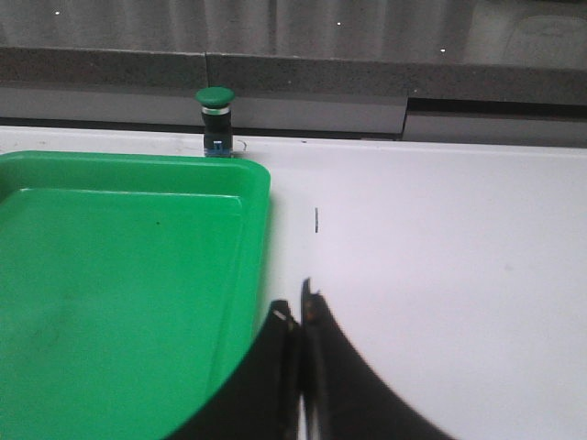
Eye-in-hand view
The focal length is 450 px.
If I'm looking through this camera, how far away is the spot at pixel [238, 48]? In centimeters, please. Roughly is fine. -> 50 centimeters.
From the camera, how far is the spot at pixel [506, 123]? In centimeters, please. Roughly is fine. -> 52 centimeters.
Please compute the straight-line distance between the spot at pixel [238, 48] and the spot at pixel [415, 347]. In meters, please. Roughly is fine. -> 0.37 meters.
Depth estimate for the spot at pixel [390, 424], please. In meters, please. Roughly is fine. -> 0.06 meters.
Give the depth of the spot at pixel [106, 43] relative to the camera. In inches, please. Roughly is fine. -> 20 inches.
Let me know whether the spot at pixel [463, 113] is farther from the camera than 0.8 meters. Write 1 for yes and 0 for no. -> 0
